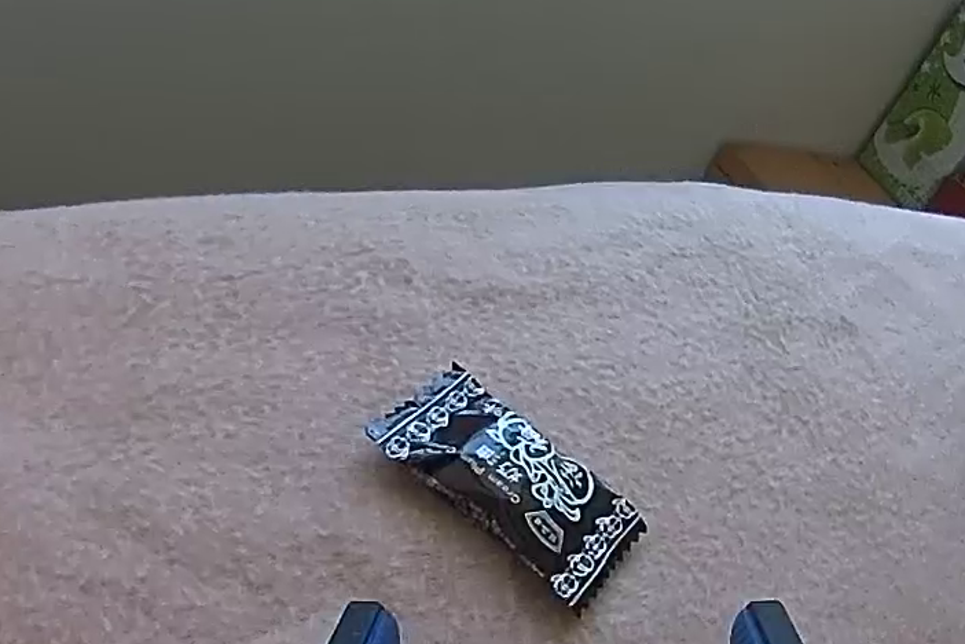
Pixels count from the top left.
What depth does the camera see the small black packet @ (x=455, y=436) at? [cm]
About 15.6 centimeters.
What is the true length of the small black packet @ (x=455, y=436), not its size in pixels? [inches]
2.0 inches, roughly.
